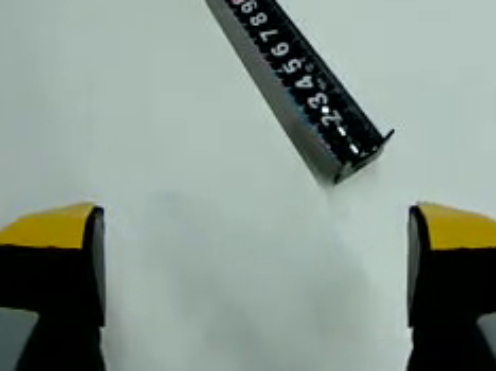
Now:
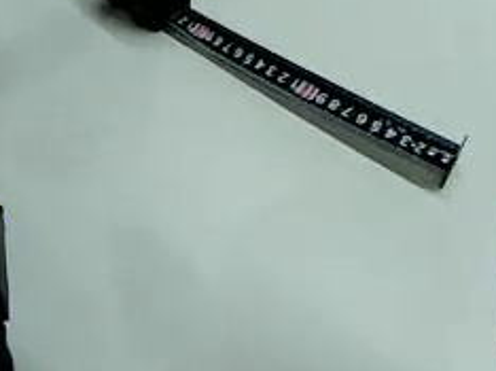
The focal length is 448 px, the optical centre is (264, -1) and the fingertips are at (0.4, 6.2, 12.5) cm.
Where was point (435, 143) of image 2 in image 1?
[353, 120]
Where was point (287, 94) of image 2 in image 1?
out of view
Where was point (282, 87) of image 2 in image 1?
out of view
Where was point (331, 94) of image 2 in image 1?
[261, 5]
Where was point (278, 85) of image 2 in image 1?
out of view
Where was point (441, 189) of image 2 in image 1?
[336, 186]
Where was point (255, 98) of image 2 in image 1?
out of view
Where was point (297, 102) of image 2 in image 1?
[219, 2]
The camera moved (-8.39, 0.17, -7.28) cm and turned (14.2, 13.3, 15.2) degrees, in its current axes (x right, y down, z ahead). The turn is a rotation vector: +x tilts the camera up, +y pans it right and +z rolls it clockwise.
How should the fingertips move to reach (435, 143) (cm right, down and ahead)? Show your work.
In image 1: (353, 120)
Lens distortion: too large to triangulate
Depth: about 23.4 cm
Right of the camera: about 9.8 cm
Down from the camera: about 8.2 cm
Offset = (right, down, depth) - fingertips = (9.8, 8.2, 23.4) - (0.4, 6.2, 12.5) = (9.4, 2.0, 10.9) cm
Between the fingers? no
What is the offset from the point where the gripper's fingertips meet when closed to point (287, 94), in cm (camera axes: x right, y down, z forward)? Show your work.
In image 1: out of view, so can't triangulate
Depth: about 28.2 cm
Right of the camera = (x - centre x) * depth / focal length = (287 - 264) * 28.2 / 448 = 1.4 cm
Down from the camera = (y - centre y) * depth / focal length = (94 - (-1)) * 28.2 / 448 = 6.0 cm
Offset = (right, down, depth) - fingertips = (1.4, 6.0, 28.2) - (0.4, 6.2, 12.5) = (1.0, -0.2, 15.7) cm
Between the fingers? no
